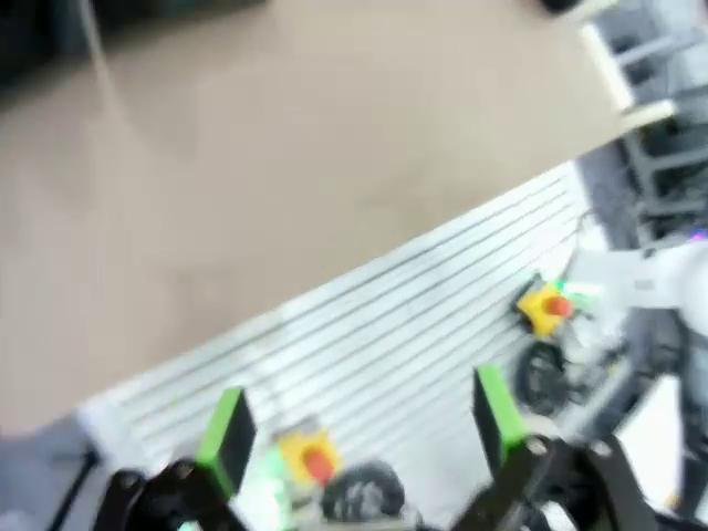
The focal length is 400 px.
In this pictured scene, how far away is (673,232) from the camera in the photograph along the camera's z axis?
80.97 inches

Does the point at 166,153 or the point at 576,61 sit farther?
the point at 576,61

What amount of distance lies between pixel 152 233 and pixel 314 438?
34.9 centimetres

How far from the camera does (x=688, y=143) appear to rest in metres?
1.783

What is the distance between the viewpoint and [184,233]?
39.5cm

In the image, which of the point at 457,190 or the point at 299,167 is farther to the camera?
the point at 457,190

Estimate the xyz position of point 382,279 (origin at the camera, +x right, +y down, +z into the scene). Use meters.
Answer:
(0.041, 0.012, 0.632)

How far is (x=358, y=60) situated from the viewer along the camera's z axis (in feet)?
1.539

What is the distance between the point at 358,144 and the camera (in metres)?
0.468

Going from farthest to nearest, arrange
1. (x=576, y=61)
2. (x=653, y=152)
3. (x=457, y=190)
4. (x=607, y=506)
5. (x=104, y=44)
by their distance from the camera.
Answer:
1. (x=653, y=152)
2. (x=576, y=61)
3. (x=457, y=190)
4. (x=104, y=44)
5. (x=607, y=506)

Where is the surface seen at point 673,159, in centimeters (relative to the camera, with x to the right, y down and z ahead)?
(183.2, -64.7, 174.1)

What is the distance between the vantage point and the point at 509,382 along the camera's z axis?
2.402 ft

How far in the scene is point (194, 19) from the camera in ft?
1.282

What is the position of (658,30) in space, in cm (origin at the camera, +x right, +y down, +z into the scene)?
(315.0, -251.2, 274.3)

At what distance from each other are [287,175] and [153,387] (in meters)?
0.352

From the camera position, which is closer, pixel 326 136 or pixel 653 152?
pixel 326 136

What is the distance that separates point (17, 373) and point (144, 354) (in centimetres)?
16.4

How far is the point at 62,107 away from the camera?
337 millimetres

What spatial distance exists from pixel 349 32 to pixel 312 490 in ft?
2.212

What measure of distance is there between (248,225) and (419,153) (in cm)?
23.7

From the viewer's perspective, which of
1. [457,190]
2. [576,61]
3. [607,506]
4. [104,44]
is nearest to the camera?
[607,506]

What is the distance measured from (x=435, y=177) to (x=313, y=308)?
0.257 m

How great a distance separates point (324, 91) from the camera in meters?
0.453
